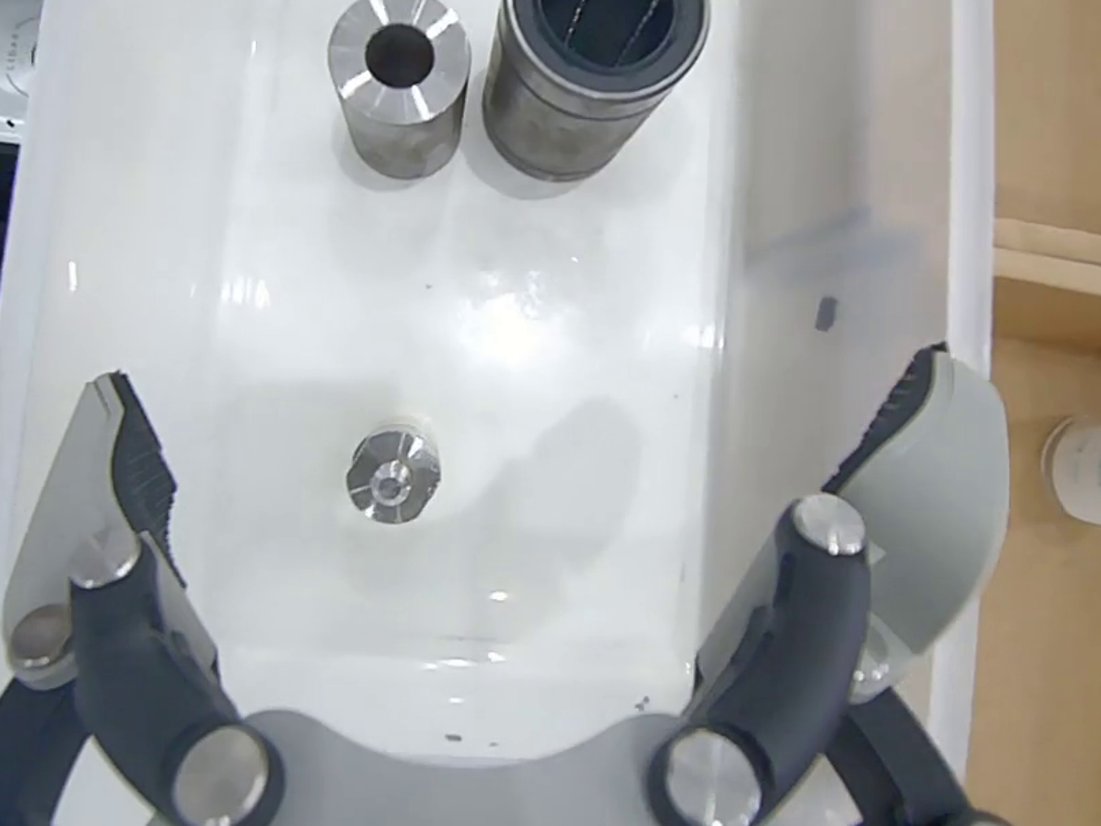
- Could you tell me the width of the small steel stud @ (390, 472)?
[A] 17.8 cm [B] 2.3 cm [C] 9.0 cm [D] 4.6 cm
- [B] 2.3 cm
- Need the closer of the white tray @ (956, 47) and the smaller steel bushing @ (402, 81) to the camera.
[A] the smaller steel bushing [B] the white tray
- [B] the white tray
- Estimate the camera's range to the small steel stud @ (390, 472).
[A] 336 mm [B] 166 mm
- [B] 166 mm
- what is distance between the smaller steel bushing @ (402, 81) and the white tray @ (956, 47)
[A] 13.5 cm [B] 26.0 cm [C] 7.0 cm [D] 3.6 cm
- [A] 13.5 cm
